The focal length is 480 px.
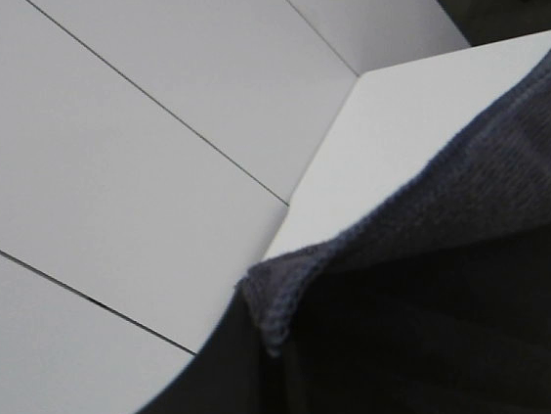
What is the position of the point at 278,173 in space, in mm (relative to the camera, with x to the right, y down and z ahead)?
(8, -75, 1082)

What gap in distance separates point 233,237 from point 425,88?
1.668 ft

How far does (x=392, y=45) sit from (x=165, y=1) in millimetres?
678

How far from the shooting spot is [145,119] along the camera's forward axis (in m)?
0.863

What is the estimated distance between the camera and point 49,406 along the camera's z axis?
784 mm

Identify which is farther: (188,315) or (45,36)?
(188,315)

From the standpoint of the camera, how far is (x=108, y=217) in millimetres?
830

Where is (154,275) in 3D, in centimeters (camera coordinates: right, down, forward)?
(-22.2, 12.5, 88.9)

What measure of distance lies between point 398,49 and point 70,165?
3.076 feet

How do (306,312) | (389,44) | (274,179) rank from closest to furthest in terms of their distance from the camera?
(306,312)
(274,179)
(389,44)

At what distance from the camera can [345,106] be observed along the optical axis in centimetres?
120.5

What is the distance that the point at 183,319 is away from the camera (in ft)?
3.055

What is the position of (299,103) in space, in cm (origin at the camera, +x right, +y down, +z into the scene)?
(5.5, -23.9, 110.2)

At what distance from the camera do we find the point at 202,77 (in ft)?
3.068

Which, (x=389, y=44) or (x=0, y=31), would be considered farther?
(x=389, y=44)

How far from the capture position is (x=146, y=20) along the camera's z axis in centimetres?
85.7

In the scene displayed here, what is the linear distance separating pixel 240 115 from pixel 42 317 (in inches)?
20.54

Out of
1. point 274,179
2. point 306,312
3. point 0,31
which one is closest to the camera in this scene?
point 306,312

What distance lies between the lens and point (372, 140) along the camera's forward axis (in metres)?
1.043

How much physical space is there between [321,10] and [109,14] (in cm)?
51.7

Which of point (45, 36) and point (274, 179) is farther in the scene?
point (274, 179)

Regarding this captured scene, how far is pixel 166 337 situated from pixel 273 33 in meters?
0.663

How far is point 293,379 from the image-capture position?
77 millimetres
